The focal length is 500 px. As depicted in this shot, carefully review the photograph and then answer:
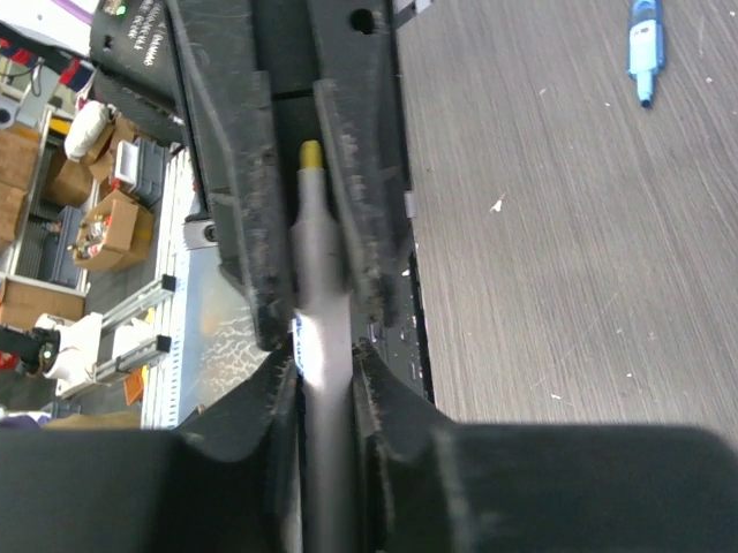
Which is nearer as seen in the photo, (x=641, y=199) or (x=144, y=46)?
(x=144, y=46)

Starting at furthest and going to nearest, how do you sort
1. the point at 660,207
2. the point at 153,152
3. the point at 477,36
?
the point at 153,152
the point at 477,36
the point at 660,207

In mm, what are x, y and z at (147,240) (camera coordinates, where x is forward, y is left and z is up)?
(2957, 1356, 222)

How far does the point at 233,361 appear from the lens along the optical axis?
0.714 m

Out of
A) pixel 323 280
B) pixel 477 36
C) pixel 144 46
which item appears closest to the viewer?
pixel 323 280

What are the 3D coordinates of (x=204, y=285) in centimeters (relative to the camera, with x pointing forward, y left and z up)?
(82.7, 27.9, -1.5)

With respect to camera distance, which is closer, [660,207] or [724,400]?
[724,400]

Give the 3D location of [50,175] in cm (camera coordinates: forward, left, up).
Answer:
(373.4, 249.9, 79.2)

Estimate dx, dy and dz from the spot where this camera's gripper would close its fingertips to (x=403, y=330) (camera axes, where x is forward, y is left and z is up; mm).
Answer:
(388, -48, -37)

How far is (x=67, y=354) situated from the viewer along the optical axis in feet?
3.199

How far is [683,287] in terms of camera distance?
38.0cm

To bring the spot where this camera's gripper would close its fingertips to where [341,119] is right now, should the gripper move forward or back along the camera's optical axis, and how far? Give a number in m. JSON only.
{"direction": "back", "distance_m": 0.038}

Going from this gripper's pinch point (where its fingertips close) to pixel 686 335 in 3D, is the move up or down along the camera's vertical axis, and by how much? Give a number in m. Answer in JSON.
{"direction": "down", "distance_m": 0.023}

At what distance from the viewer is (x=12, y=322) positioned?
3.127 metres

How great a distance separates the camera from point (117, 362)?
2.996 ft

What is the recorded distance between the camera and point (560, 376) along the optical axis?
0.419 m

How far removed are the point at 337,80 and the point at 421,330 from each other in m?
0.426

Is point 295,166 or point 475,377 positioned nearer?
point 295,166

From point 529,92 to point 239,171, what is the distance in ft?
1.581

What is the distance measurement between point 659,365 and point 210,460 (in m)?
0.406

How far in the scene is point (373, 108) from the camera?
4.43 inches

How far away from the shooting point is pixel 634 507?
0.031 metres

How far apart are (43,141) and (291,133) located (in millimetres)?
4441

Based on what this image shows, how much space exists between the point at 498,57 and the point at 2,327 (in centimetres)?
102.1

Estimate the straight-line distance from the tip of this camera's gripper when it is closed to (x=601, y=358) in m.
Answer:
0.323

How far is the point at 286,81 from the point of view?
0.415 feet
